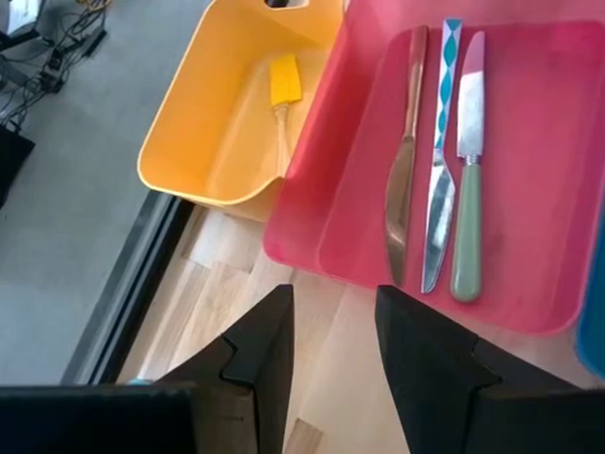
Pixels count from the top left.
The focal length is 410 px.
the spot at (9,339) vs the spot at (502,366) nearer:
spot at (502,366)
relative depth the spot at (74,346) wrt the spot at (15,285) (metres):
-0.31
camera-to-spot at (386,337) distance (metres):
0.10
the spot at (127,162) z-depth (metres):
1.92
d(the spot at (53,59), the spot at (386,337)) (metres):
3.00
